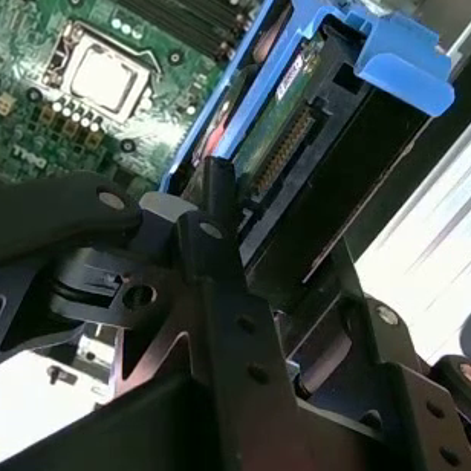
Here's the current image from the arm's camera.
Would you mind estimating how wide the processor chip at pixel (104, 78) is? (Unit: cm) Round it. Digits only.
6
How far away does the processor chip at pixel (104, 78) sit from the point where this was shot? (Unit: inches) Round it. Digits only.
16
